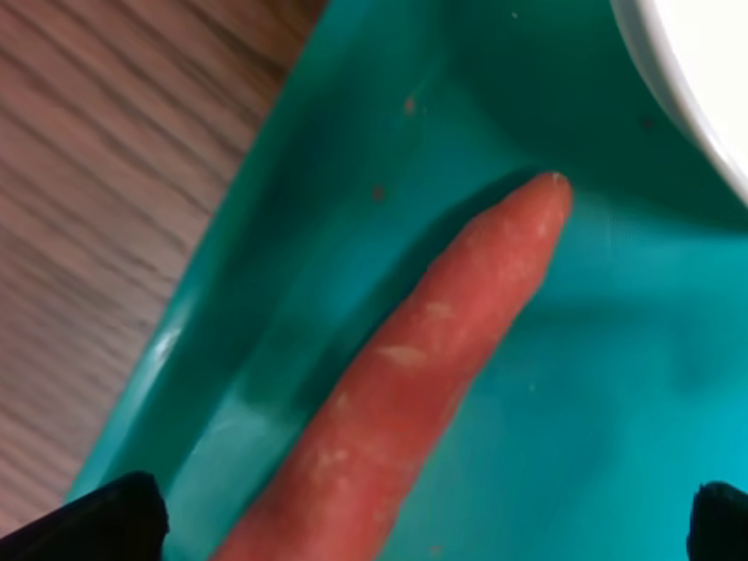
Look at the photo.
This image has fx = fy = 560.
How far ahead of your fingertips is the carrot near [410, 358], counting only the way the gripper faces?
0.9 cm
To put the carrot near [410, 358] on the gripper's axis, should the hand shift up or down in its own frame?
up
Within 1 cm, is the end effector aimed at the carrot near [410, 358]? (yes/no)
no
